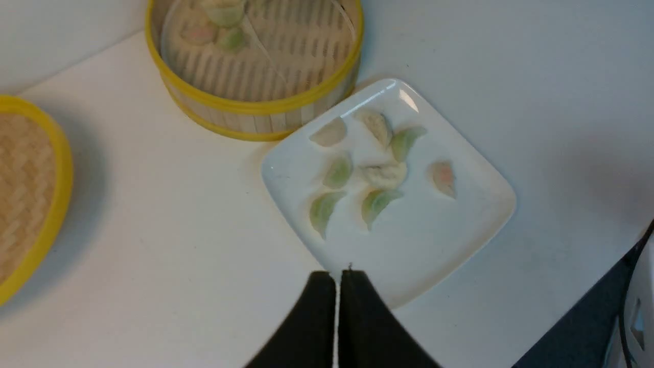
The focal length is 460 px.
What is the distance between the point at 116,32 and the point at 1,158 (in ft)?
0.688

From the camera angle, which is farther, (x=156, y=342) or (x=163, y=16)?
(x=163, y=16)

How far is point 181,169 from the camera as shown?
537mm

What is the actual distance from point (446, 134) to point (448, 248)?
0.142 meters

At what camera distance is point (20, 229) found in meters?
0.452

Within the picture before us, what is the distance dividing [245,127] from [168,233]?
0.476 feet

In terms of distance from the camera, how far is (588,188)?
0.550m

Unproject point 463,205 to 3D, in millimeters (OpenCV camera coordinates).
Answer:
(153, 18, 525)

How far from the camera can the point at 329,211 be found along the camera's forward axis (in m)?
0.507

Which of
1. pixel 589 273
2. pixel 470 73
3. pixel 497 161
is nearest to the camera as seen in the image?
pixel 589 273

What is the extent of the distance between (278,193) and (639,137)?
0.462 m

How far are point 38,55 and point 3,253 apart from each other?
0.799 ft

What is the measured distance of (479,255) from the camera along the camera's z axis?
50.4 centimetres

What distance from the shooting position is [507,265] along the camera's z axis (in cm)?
50.2

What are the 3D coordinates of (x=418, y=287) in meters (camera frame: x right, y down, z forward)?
(0.093, 0.102, 0.482)

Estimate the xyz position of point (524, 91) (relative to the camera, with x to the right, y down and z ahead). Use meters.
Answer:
(0.257, -0.129, 0.609)

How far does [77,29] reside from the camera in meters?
0.555

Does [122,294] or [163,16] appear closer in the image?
[122,294]

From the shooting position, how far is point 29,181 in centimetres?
47.1

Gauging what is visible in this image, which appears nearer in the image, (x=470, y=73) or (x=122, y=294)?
(x=122, y=294)

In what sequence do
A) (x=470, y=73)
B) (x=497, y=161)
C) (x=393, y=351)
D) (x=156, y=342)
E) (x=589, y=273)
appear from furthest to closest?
(x=470, y=73) → (x=497, y=161) → (x=589, y=273) → (x=156, y=342) → (x=393, y=351)

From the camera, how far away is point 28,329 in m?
0.459

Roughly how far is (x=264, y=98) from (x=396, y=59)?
0.643ft
